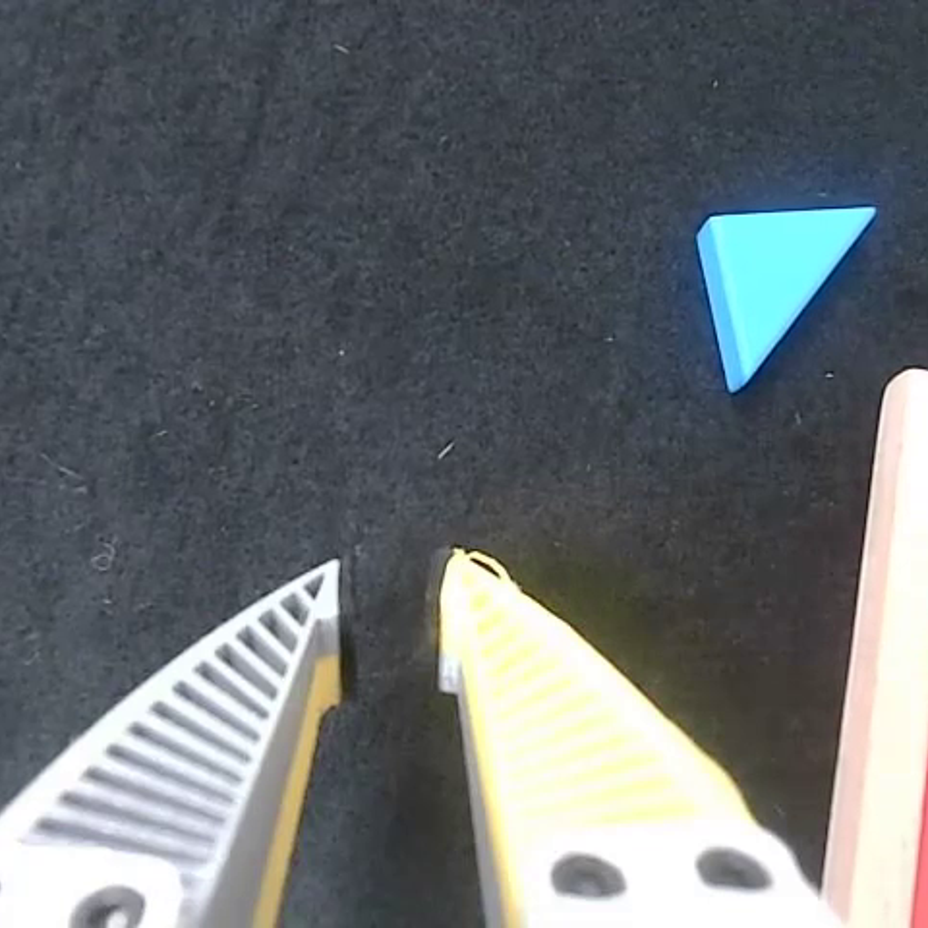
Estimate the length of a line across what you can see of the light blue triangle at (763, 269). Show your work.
Physical span ≈ 2.5 cm
Endpoints: (702, 223), (808, 304)
Apparent span = √((808 − 702)² + (304 − 223)²) = 133 px
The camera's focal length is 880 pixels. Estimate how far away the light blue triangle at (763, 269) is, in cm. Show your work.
Depth = focal length × physical span ÷ apparent span = 880 × 2.5 ÷ 133 = 16.5 cm
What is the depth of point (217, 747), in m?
0.09
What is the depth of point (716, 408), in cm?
16.5
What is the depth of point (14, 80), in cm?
18.2
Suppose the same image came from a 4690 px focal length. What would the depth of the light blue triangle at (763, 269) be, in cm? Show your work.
Depth = focal length × physical span ÷ apparent span = 4690 × 2.5 ÷ 133 = 88.2 cm
